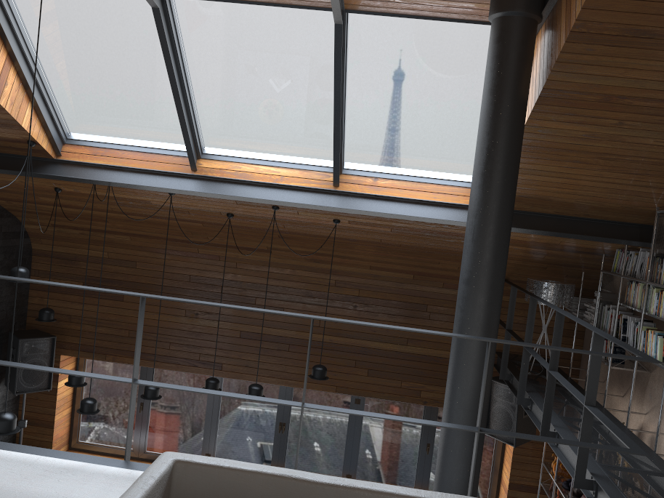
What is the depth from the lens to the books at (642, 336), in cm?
544.8
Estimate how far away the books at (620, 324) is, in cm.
603.0
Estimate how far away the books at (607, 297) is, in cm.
645.1
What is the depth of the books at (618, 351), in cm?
597.5
